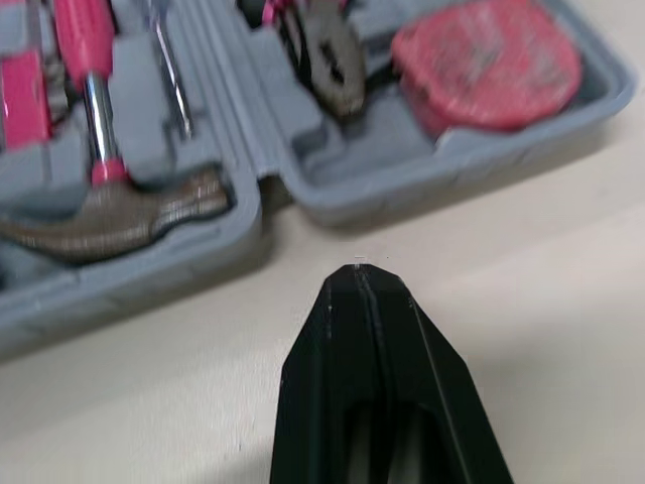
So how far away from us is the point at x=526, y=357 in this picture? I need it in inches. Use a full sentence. Along the camera's viewing axis, the point at x=526, y=357 is 4.2 inches out.
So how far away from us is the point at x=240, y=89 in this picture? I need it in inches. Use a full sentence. Along the camera's viewing axis, the point at x=240, y=89 is 5.3 inches out.
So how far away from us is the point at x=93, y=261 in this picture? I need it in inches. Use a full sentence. Along the camera's viewing axis, the point at x=93, y=261 is 4.5 inches out.
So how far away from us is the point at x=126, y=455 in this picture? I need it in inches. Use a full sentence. Along the camera's viewing axis, the point at x=126, y=455 is 4.2 inches out.
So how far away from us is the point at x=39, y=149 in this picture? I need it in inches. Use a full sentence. Along the camera's viewing axis, the point at x=39, y=149 is 5.2 inches out.
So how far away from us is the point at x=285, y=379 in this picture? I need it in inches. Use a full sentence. Along the camera's viewing axis, the point at x=285, y=379 is 2.5 inches out.
